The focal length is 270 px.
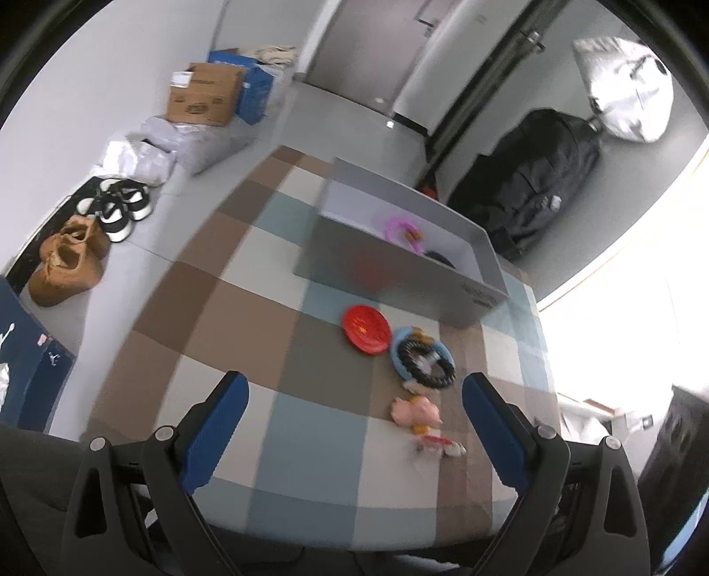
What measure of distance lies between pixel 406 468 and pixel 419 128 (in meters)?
2.554

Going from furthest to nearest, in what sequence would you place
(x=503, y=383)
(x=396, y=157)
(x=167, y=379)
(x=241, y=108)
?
1. (x=396, y=157)
2. (x=241, y=108)
3. (x=503, y=383)
4. (x=167, y=379)

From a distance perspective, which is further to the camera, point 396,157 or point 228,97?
point 396,157

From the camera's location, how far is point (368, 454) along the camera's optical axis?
15.6 cm

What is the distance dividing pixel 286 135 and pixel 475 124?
0.929 meters

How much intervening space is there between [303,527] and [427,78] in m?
2.569

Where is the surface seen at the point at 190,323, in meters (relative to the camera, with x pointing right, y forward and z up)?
(-0.104, 0.152, -0.014)

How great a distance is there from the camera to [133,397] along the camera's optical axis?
0.112 meters

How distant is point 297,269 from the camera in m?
0.204

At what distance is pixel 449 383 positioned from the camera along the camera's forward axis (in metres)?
0.186

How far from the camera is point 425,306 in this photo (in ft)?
0.759

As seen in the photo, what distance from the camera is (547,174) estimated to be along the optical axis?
38.0cm

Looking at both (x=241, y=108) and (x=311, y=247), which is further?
(x=241, y=108)

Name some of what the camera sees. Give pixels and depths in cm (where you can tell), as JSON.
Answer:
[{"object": "red round badge", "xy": [366, 329], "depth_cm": 20.3}, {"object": "pink pig charm", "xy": [418, 411], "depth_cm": 16.8}, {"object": "black backpack", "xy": [545, 177], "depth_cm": 38.5}, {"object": "black beaded bracelet", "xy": [423, 359]}, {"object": "pink ring", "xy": [397, 224]}, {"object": "grey box", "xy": [399, 273], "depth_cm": 20.0}]

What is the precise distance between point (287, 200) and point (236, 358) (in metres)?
0.166

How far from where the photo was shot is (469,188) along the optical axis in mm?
575

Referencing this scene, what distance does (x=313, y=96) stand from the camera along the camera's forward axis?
1651 millimetres

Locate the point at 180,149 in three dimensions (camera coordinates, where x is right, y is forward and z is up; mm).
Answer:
(-606, 700, 536)
